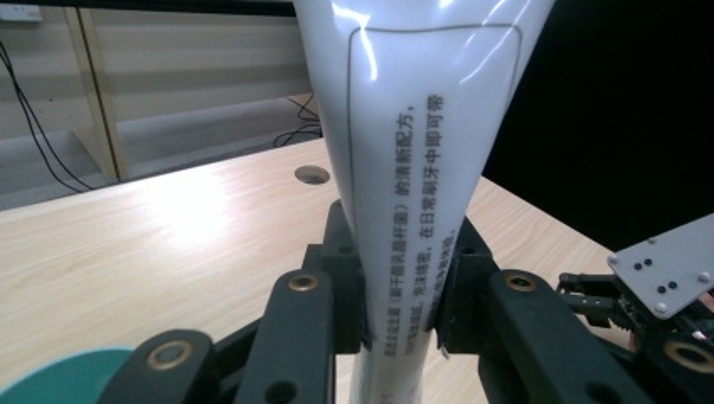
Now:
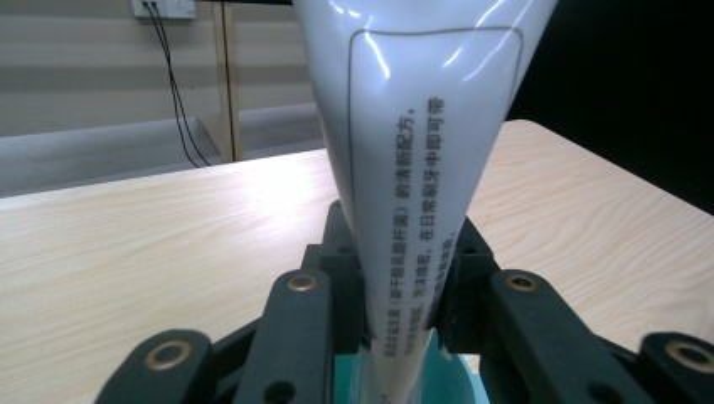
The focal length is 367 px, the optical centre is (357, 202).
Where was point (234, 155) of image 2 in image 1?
[118, 171]
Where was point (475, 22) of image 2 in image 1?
moved
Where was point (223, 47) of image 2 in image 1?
[85, 54]
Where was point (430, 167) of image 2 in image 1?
moved
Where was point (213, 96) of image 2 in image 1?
[80, 108]
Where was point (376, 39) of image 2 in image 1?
moved
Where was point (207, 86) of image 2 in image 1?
[71, 97]
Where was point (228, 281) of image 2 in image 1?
[27, 339]
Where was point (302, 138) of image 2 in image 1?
[197, 146]
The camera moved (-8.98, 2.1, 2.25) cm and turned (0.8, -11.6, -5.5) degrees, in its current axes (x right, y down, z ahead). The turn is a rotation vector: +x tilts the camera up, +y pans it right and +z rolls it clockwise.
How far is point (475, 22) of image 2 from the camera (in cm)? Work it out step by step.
Match in image 1: it moved, so can't triangulate
Depth by eye ≈ 5.1 cm
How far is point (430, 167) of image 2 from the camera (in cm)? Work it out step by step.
Match in image 1: it moved, so can't triangulate
Depth by eye ≈ 5.8 cm
